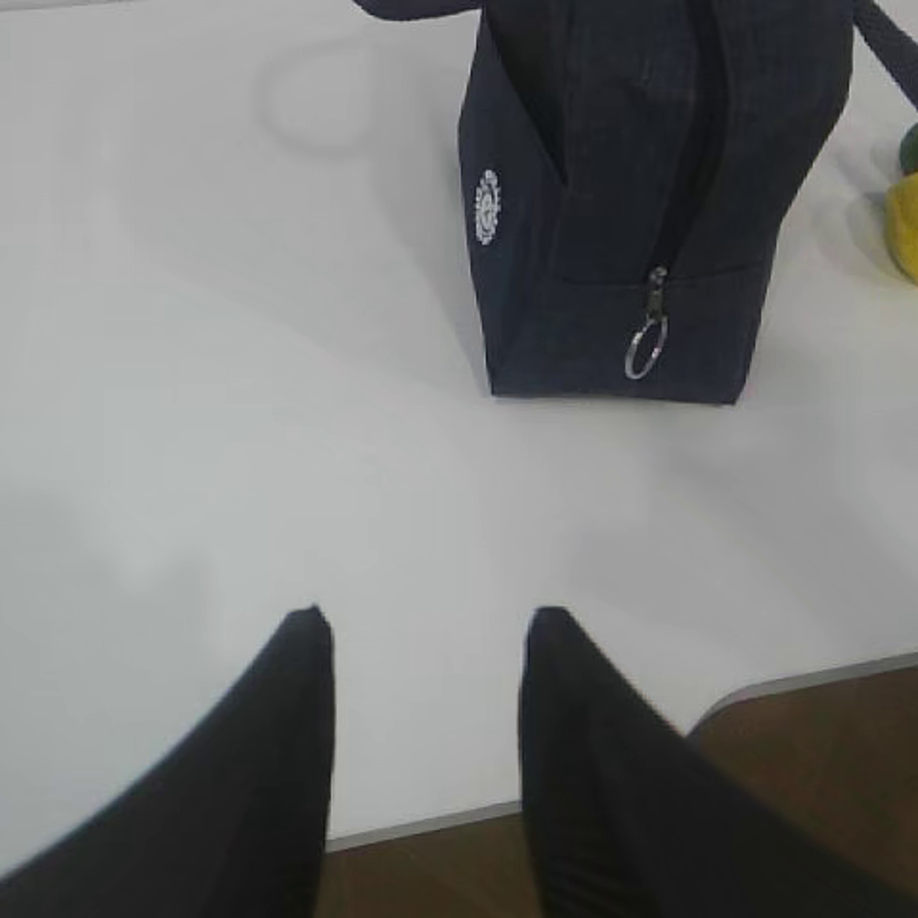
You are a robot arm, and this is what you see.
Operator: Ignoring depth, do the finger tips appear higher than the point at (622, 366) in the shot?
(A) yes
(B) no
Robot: (B) no
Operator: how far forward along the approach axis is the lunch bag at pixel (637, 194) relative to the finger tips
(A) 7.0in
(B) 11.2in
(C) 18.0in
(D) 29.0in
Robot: (B) 11.2in
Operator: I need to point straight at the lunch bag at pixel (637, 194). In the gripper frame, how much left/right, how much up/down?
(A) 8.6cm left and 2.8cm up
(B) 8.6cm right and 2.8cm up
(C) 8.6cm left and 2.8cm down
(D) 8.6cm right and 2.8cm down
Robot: (B) 8.6cm right and 2.8cm up
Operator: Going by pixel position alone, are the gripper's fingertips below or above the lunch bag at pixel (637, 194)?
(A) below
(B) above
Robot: (A) below
